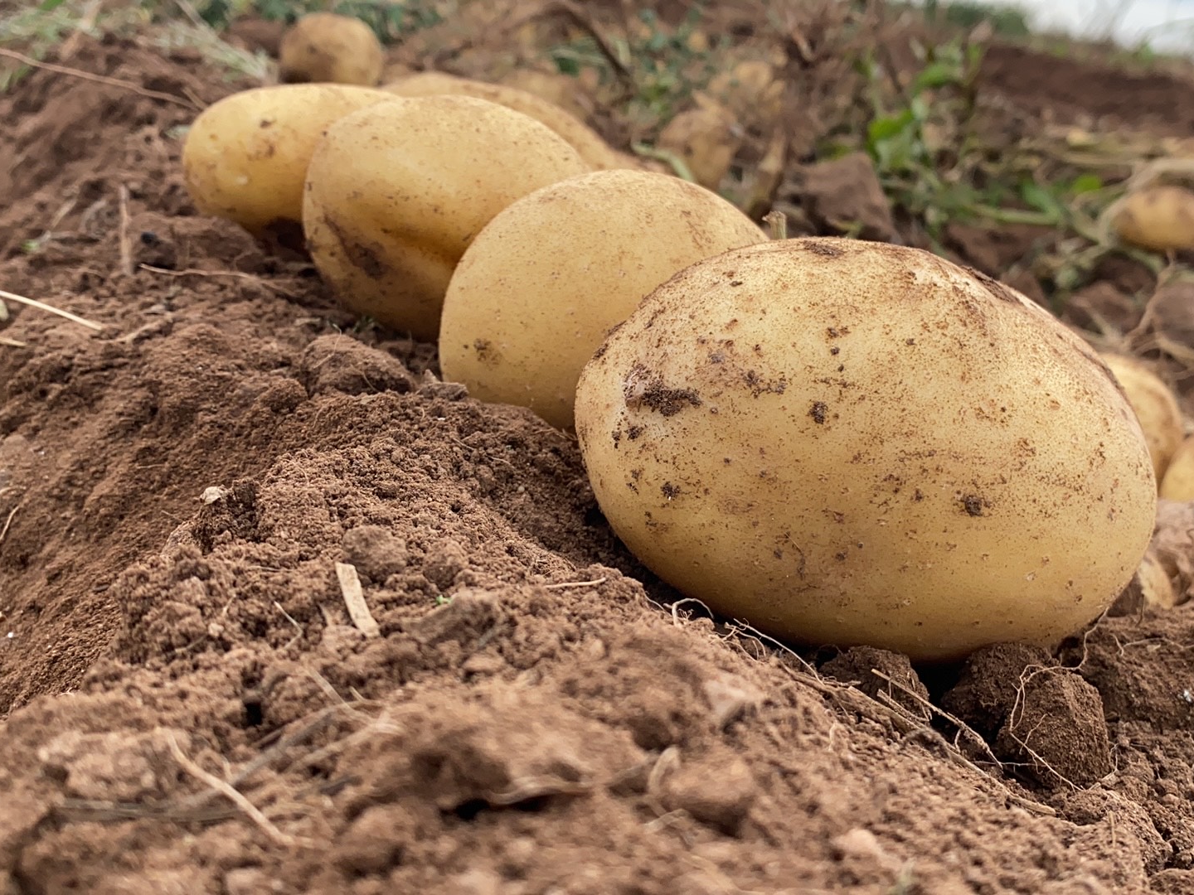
- 3.6 in: is the potato at pixel (867,452) wider than that?
- No.
- Can you tell how far the dried twig at pixel (85,75) is from the camera? Tell me briefly.
- The camera is separated from the dried twig at pixel (85,75) by 19.9 in.
- Figure out the length of the potato at pixel (867,452). Tell me briefly.
- The true length of the potato at pixel (867,452), not its pixel size, is 3.8 in.
- the depth at the potato at pixel (867,452)? Tell me briefly.
- Along the camera's viewing axis, the potato at pixel (867,452) is 9.0 in out.
